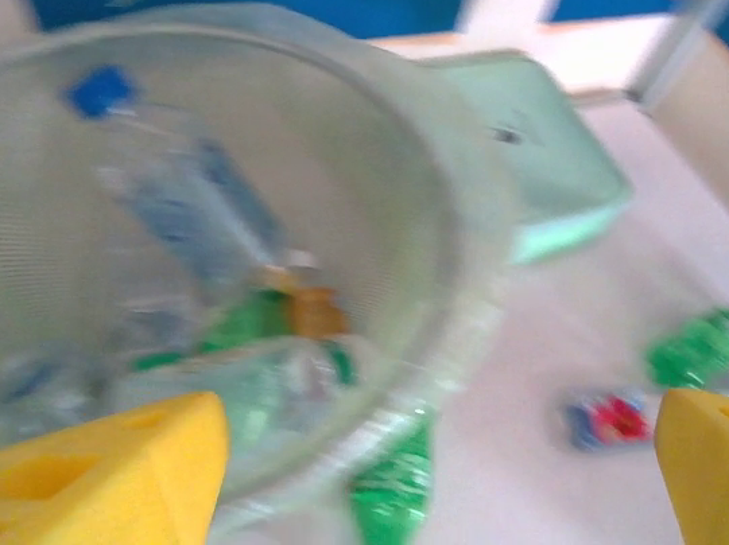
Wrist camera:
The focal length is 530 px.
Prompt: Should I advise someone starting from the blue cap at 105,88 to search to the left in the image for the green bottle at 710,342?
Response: no

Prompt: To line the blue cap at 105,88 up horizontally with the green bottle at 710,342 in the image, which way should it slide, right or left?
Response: right

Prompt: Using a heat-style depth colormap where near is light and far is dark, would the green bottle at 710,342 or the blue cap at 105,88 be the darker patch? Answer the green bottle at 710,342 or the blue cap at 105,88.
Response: the green bottle

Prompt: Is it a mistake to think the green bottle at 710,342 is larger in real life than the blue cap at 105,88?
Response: no

